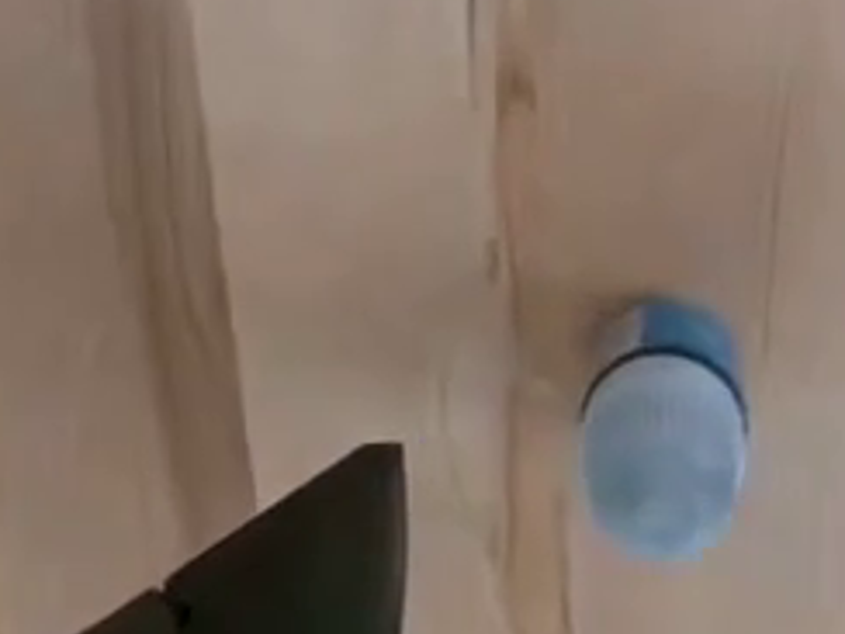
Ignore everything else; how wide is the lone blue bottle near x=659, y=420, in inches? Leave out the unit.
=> 0.7
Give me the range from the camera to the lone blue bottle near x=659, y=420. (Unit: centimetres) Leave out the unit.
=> 11.4
